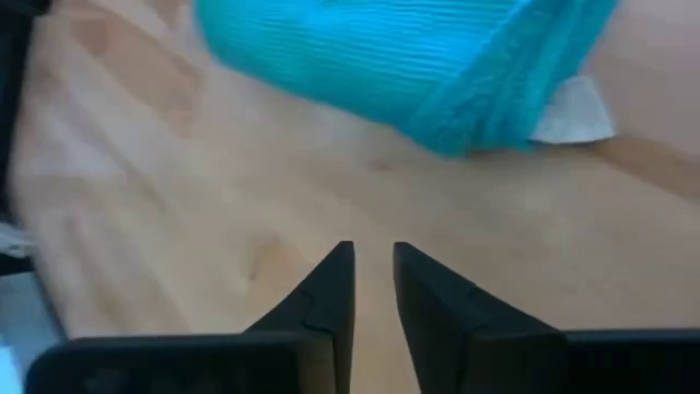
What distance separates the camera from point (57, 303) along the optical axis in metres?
0.356

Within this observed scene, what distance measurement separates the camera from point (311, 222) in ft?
0.527

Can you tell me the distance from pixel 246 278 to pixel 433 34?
0.477 ft

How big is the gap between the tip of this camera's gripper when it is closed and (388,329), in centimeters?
4.4

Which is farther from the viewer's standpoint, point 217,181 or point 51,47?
point 51,47

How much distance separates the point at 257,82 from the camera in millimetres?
183

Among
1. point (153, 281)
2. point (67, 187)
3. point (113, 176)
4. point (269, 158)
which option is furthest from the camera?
point (67, 187)

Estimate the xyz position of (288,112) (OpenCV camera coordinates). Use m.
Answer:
(-0.029, -0.041, 0.170)

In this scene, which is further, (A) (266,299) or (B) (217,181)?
(B) (217,181)

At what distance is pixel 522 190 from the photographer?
11.1cm

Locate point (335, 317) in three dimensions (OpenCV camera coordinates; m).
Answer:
(-0.002, 0.021, 0.062)

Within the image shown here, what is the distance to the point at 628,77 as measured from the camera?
0.096m

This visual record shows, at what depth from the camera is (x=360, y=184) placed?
146mm

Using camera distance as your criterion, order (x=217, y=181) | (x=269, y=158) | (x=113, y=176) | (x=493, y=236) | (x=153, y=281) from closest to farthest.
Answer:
(x=493, y=236) → (x=269, y=158) → (x=217, y=181) → (x=153, y=281) → (x=113, y=176)

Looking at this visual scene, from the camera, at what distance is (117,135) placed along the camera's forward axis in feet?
0.915

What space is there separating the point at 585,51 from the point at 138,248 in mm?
281

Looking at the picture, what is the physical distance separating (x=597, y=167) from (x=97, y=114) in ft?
1.167

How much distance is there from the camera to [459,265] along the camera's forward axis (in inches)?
4.80

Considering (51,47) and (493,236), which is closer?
(493,236)

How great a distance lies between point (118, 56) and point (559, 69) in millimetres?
310

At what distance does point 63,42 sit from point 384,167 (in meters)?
0.396

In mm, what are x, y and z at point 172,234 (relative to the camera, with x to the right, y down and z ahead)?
(-114, 24, 229)

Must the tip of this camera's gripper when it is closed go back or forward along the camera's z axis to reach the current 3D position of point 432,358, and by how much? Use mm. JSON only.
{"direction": "back", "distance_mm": 33}

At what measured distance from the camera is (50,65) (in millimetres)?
376

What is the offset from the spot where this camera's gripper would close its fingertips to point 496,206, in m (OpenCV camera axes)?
(0.037, -0.016, 0.006)

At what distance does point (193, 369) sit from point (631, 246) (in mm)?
110

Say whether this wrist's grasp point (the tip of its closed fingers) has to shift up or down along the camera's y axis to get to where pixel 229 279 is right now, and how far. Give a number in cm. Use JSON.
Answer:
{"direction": "down", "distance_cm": 2.6}
